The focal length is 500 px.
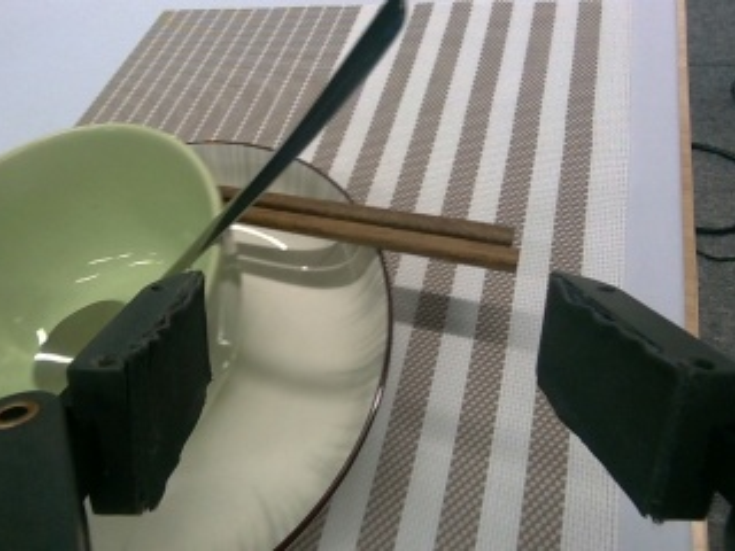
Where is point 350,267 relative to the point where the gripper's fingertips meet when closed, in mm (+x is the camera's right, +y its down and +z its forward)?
(-7, -9, 73)

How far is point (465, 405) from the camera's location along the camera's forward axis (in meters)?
0.17

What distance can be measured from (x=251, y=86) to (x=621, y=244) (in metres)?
0.21

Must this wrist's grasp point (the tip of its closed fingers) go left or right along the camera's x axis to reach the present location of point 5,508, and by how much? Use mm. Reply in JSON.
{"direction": "left", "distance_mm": 36}

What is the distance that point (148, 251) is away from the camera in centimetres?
19.3

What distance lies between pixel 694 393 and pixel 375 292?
0.359 ft

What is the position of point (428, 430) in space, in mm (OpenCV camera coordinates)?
(20, 52, 169)

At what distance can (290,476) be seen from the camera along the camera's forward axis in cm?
15.5

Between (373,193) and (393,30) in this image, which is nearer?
(393,30)

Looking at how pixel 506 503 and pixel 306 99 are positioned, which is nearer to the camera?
pixel 506 503

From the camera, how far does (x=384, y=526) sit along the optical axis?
0.510 ft

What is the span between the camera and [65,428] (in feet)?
0.19

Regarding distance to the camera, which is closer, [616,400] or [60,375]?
[616,400]

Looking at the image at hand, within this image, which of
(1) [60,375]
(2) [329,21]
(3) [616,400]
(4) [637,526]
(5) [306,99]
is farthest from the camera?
(2) [329,21]

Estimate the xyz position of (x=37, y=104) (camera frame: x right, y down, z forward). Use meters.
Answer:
(-0.218, -0.113, 0.311)

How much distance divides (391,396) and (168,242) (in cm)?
10.2

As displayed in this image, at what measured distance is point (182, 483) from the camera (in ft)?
0.53

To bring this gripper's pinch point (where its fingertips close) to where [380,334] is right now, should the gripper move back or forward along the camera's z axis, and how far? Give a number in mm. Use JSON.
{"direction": "forward", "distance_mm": 46}

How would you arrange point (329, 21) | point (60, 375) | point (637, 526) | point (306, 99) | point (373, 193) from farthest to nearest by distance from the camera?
point (329, 21) → point (306, 99) → point (373, 193) → point (60, 375) → point (637, 526)

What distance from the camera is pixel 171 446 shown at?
75 mm

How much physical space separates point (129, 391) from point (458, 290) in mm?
148

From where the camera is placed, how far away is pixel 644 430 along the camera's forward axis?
2.91 inches

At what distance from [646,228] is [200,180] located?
16.6 cm

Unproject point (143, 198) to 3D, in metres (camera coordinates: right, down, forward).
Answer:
(-0.083, -0.028, 0.178)

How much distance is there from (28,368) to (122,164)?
86mm

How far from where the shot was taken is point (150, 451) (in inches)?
2.72

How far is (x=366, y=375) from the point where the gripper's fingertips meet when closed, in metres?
0.05
